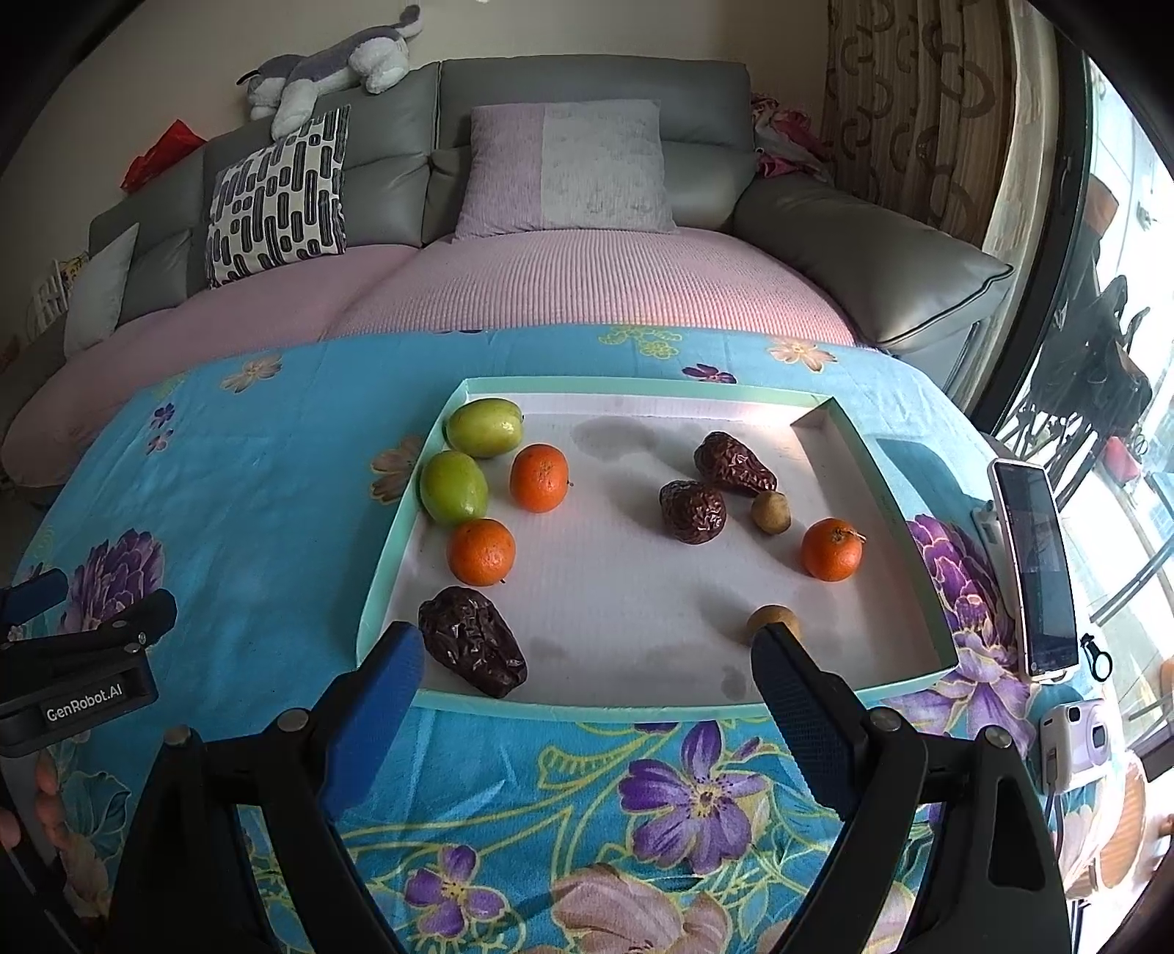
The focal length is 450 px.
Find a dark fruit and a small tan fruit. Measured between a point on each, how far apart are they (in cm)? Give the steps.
Dark fruit: pixel (690, 508), depth ~ 22.9 cm
Small tan fruit: pixel (768, 511), depth ~ 24.2 cm
Difference across the image ~ 5.0 cm
Depth difference = 24.2 - 22.9 = 1.3 cm
Straight-line distance = sqrt(difference across the image**2 + depth difference**2) = sqrt(5.0**2 + 1.3**2) = 5.2 cm
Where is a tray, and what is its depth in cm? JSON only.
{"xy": [625, 621], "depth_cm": 21.7}
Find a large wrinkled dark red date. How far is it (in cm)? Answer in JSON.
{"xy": [470, 641], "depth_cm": 18.2}
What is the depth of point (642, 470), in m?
0.291
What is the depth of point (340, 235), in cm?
72.5
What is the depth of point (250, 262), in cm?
66.3
